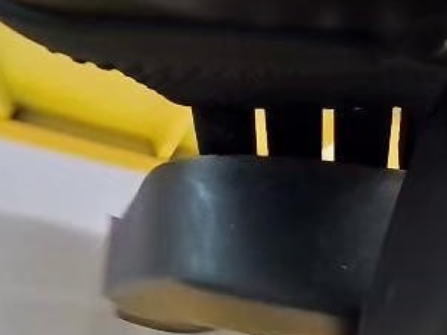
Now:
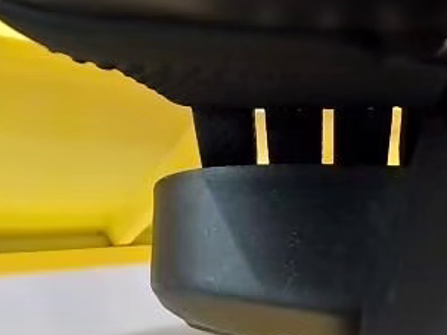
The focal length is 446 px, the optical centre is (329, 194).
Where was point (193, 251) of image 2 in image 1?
moved
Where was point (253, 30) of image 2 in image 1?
on the gripper
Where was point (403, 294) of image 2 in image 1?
on the gripper
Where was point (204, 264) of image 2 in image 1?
moved
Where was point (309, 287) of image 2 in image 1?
moved
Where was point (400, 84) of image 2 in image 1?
on the gripper
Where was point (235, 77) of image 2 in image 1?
on the gripper
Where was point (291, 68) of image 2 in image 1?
on the gripper
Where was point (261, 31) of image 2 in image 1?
on the gripper
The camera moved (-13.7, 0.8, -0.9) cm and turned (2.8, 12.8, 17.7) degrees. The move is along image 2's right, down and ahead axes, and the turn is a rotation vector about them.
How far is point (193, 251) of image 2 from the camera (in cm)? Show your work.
In image 1: it moved, so can't triangulate
Depth by eye ≈ 8.9 cm
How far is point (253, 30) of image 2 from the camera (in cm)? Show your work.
In image 1: it moves with the camera, so can't triangulate
Depth by eye ≈ 5.7 cm
